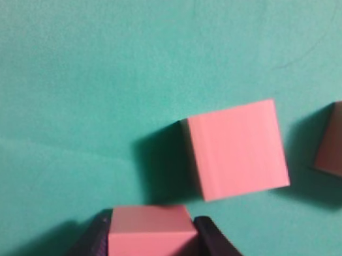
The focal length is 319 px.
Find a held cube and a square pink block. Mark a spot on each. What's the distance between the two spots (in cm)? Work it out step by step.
Held cube: pixel (151, 253), depth ≈ 10.2 cm
Square pink block: pixel (237, 149), depth ≈ 11.0 cm
Offset in the image plane ≈ 4.4 cm
Depth offset = 11.0 − 10.2 = 0.8 cm
Total distance = √(offset in the image plane² + depth offset²) = √(4.4² + 0.8²) = 4.5 cm
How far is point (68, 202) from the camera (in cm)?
14.2
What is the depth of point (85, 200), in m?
0.142
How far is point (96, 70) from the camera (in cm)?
13.9
